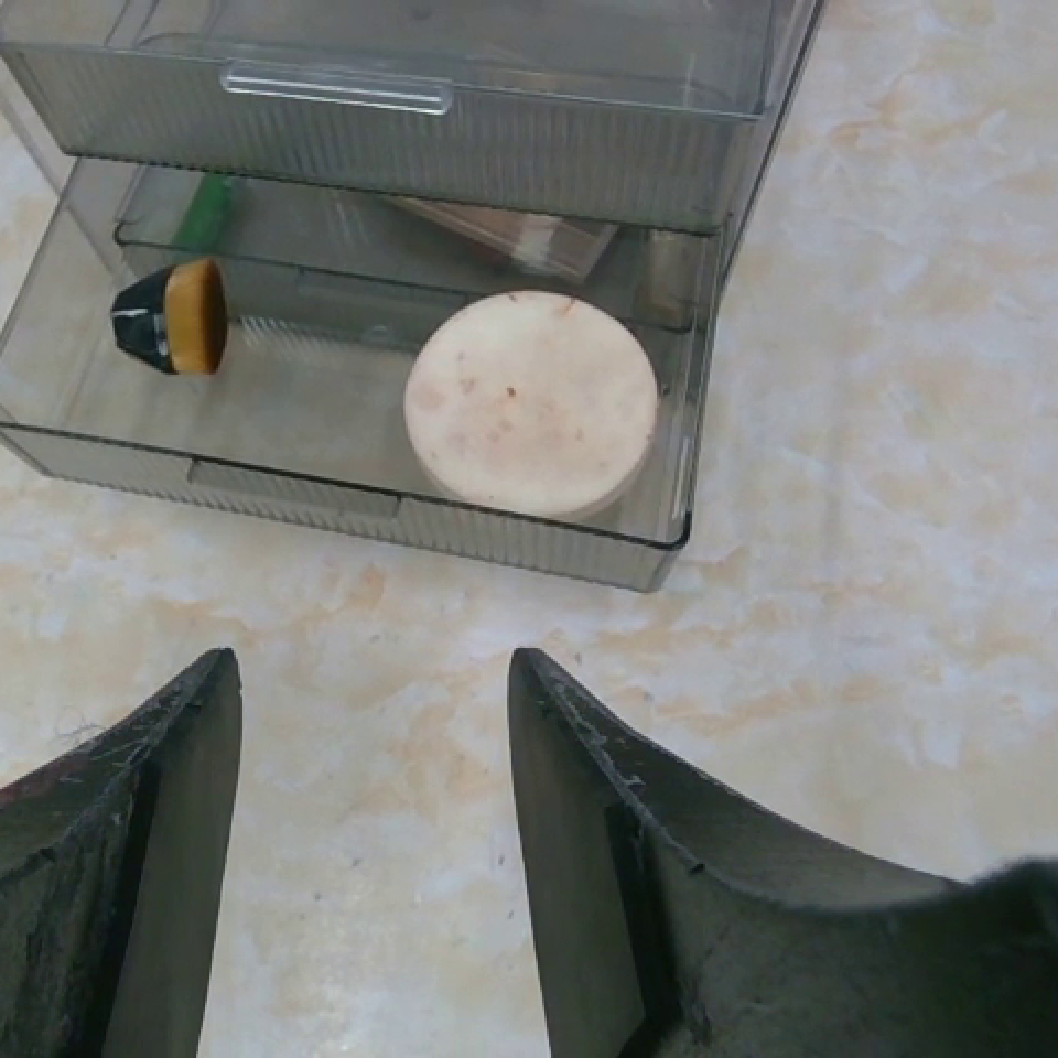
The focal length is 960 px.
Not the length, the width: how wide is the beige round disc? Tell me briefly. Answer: Maybe 8.6 centimetres.
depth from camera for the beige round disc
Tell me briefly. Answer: Its depth is about 33.5 centimetres.
